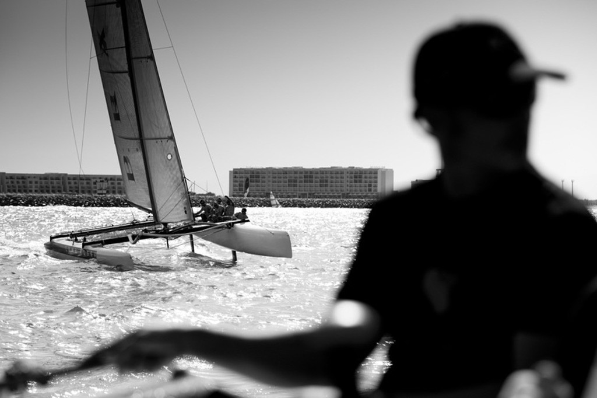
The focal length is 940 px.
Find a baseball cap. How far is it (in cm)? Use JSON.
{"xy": [476, 72], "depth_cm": 162.7}
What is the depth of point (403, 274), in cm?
166.1
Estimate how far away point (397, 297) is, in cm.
166.1
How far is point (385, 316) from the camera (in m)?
1.664
